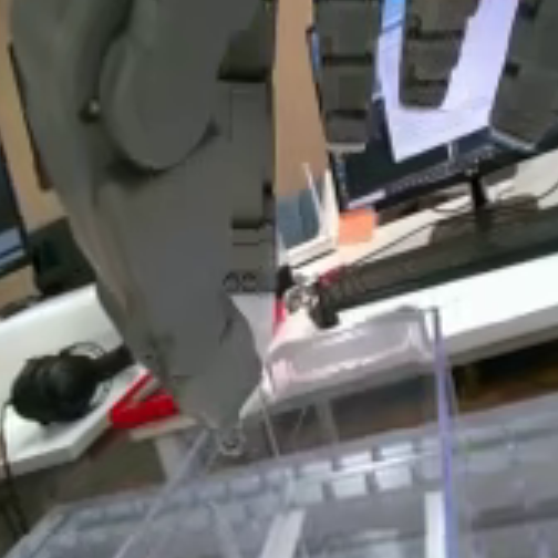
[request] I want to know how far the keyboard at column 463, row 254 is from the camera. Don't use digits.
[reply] six hundred seventy-nine millimetres
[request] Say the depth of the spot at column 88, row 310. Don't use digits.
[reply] nine hundred fifty-two millimetres
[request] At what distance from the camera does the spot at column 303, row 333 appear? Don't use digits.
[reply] seven hundred five millimetres
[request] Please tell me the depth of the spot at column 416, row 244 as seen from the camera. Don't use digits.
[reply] eight hundred ninety-one millimetres
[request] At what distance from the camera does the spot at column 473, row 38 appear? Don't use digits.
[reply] seven hundred seventy-seven millimetres
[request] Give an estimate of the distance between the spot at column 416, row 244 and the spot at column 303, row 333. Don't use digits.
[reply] three hundred twenty-two millimetres
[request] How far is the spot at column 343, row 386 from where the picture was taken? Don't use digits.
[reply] two hundred thirty-five millimetres
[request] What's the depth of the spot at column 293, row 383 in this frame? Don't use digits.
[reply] two hundred forty-five millimetres
